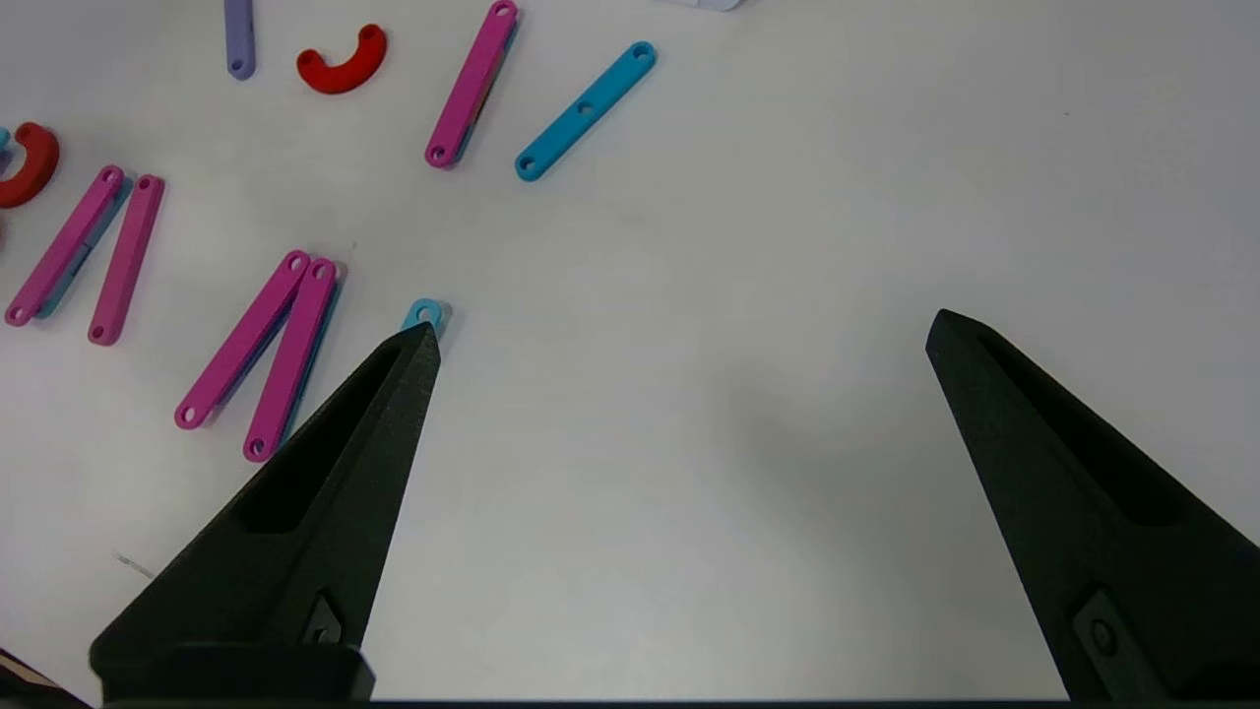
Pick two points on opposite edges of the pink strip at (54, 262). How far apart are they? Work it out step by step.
True span ≈ 12.9 cm
Endpoints: (12, 325), (119, 168)
Apparent span = sqrt((119 - 12)^2 + (325 - 168)^2) = 190 px
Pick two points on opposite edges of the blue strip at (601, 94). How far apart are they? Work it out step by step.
True span ≈ 11.8 cm
Endpoints: (518, 176), (652, 46)
Apparent span = sqrt((652 - 518)^2 + (176 - 46)^2) = 187 px
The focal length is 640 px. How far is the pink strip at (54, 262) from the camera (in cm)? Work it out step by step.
Distance from the camera = focal length * true span / apparent span = 640 * 12.9 / 190 = 43.5 cm
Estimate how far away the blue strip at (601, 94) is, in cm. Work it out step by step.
Distance from the camera = focal length * true span / apparent span = 640 * 11.8 / 187 = 40.4 cm
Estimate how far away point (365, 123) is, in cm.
44.0
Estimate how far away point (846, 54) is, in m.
0.381
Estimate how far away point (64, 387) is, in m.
0.428
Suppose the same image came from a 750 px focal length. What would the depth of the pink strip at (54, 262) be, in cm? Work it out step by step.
Distance from the camera = focal length * true span / apparent span = 750 * 12.9 / 190 = 50.9 cm
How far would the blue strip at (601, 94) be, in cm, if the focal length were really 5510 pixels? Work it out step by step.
Distance from the camera = focal length * true span / apparent span = 5510 * 11.8 / 187 = 347.7 cm
